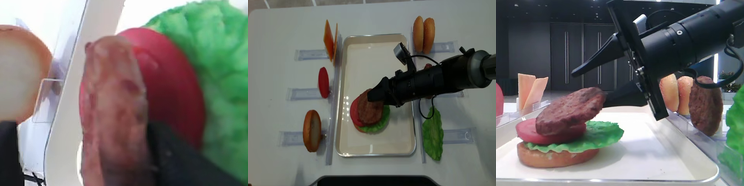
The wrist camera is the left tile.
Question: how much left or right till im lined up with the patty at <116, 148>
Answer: 11 mm right

